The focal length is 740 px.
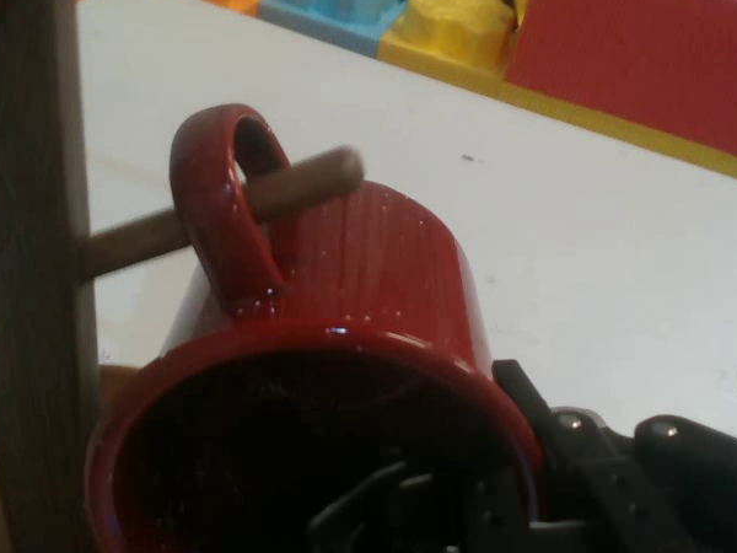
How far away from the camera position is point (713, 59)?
31.80 inches

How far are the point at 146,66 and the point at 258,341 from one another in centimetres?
43.9

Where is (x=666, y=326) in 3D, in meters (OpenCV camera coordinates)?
(0.160, 0.027, 0.405)

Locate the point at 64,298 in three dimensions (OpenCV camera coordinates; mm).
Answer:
(-65, 5, 158)

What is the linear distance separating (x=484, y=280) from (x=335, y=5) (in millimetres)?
663

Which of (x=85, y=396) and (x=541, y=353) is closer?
(x=85, y=396)

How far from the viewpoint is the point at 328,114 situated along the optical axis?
509 mm

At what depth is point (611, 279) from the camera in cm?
42.7

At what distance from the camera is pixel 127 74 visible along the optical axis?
0.500 metres

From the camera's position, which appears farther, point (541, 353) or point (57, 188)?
point (541, 353)

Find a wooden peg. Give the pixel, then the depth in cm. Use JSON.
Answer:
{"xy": [263, 199], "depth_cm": 15.3}

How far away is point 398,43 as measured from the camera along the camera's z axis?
3.057 ft

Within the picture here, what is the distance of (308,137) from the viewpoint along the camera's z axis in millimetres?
483

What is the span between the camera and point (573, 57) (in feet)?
2.791

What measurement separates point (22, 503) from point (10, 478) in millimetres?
11

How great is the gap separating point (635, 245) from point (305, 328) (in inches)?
14.90

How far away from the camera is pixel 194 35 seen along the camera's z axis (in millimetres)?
563

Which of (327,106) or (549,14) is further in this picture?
(549,14)

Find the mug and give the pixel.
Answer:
(335,353)
